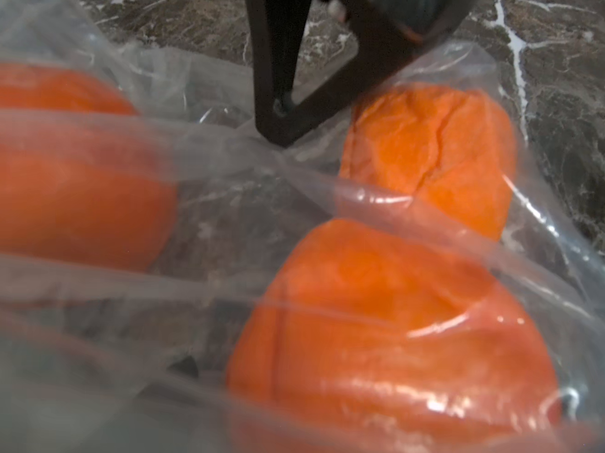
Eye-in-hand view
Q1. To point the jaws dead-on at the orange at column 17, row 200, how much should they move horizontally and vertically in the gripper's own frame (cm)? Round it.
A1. Left: 9 cm / up: 5 cm

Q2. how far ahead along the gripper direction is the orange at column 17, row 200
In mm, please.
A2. ~16 mm

